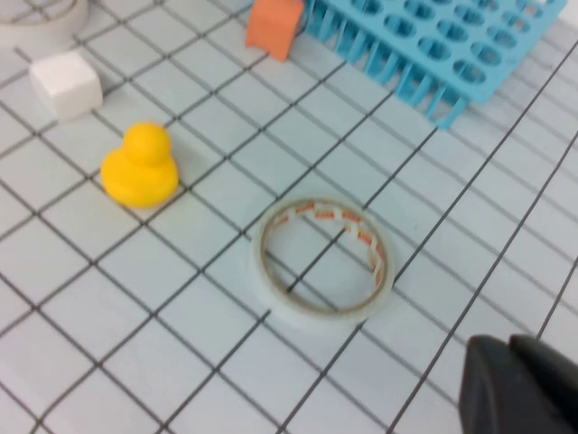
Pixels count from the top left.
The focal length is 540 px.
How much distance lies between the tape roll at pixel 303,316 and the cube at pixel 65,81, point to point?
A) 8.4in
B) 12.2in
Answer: A
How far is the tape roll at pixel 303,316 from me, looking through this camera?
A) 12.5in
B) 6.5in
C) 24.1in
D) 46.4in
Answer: A
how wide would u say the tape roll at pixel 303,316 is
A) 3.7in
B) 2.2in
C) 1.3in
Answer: A
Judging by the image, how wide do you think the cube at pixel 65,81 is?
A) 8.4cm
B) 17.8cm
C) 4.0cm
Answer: C
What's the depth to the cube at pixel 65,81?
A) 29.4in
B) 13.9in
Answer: B
